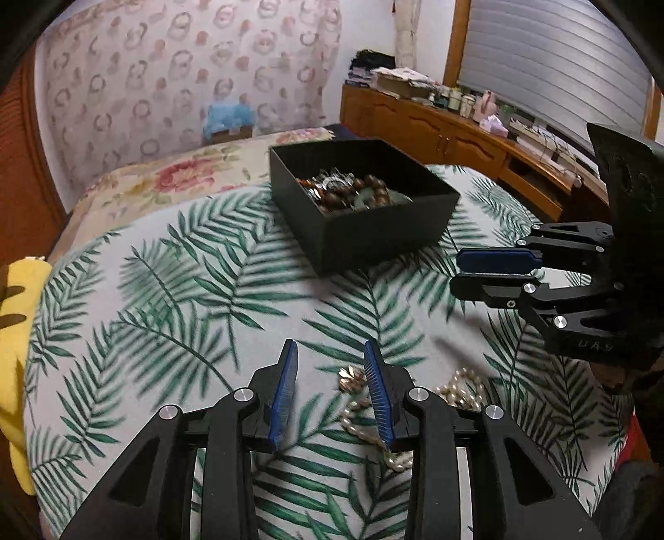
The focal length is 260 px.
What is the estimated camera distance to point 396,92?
1.357 metres

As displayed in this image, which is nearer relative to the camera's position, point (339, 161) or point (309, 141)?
point (309, 141)

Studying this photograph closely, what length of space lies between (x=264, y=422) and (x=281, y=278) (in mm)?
125

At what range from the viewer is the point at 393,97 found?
4.518 ft

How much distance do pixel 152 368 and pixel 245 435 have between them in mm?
110

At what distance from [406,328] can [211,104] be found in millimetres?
2043

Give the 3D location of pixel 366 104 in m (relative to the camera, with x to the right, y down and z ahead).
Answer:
(0.269, -1.389, 1.623)

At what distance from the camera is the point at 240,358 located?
14.2 cm

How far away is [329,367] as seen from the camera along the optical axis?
5.71 inches

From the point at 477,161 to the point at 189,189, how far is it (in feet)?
4.474

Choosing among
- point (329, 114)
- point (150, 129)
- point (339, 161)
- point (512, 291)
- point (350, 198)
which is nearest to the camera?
point (512, 291)

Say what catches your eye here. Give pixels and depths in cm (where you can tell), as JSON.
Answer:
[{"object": "bed", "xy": [165, 290], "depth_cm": 16.7}, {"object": "pearl necklace", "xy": [452, 394]}, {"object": "black box", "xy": [365, 207]}]

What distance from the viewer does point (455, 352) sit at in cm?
15.7

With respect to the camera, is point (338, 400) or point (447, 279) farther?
point (447, 279)

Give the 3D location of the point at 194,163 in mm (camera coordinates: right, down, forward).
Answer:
(-617, -537, 933)

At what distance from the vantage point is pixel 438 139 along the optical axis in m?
1.243

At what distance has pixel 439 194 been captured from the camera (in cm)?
20.5

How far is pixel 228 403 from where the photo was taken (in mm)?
72
